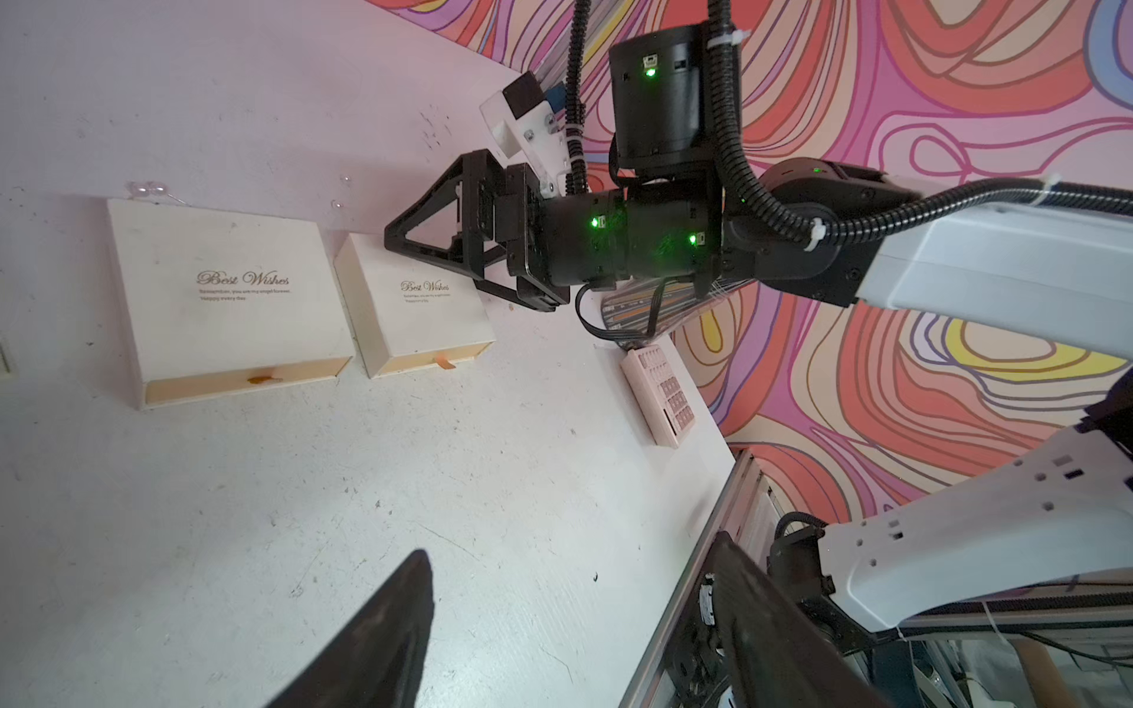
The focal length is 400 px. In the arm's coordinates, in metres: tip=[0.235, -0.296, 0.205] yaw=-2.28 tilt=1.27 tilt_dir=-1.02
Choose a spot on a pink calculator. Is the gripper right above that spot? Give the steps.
Pink calculator: pixel (665, 393)
Spot straight below the gripper: (310, 631)
Offset right in the picture: about 0.312 m
Offset up in the picture: about 0.249 m
Picture right, in the arm's axes = (cos(yaw), sin(yaw)) = (cos(-2.28), sin(-2.28)) = (-0.651, -0.759)
Picture up, in the arm's axes = (-sin(yaw), cos(yaw)) = (0.759, -0.651)
Move = offset right * picture right + offset up * picture up = 0.312 * (-0.651, -0.759) + 0.249 * (0.759, -0.651) = (-0.014, -0.399) m
Goal = tip + move = (0.235, -0.296) + (-0.014, -0.399) = (0.221, -0.695) m
Distance to move = sqrt((-0.014)^2 + (-0.399)^2) = 0.399 m
Lined up (within 0.02 m)? 0.399 >= 0.02, so no
